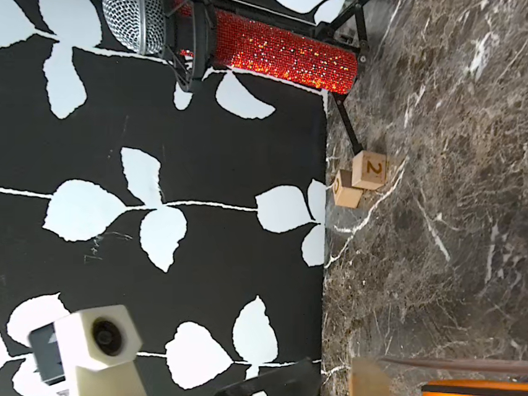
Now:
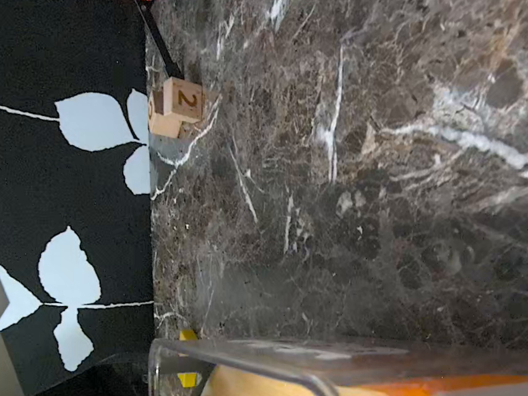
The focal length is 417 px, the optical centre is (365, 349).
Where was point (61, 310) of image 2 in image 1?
[246, 367]
